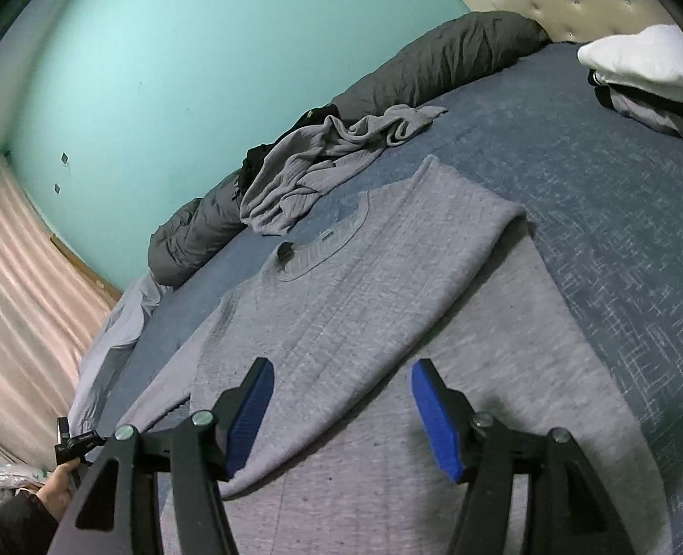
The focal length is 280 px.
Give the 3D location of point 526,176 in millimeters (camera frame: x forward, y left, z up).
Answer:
(265, -217, 122)

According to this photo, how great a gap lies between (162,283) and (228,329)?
34.73 inches

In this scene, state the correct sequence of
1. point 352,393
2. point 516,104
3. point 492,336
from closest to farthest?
point 492,336
point 352,393
point 516,104

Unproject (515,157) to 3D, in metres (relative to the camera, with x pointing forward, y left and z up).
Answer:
(0.300, -0.232, 0.164)

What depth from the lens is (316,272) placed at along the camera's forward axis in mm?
398

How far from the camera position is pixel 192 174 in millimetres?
1208

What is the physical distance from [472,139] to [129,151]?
160.9 centimetres

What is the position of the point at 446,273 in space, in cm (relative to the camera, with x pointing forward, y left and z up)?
(21.9, -8.6, 0.4)

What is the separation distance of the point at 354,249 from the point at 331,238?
0.10 metres

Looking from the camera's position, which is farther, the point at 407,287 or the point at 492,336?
the point at 407,287

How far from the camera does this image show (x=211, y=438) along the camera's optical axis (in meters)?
0.07

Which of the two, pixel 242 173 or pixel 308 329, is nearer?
pixel 308 329

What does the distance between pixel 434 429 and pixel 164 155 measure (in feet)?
5.16

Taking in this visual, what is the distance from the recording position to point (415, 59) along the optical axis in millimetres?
638

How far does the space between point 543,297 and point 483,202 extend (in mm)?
119

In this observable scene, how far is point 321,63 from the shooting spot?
925 millimetres

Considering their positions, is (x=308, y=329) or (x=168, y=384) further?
(x=168, y=384)

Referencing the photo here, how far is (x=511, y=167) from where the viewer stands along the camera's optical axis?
0.959 ft

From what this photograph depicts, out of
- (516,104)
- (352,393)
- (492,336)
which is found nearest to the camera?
(492,336)

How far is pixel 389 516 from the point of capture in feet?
0.40

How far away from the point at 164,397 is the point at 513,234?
60.3 centimetres

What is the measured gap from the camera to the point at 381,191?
0.43 metres

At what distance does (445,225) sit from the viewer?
0.27 m
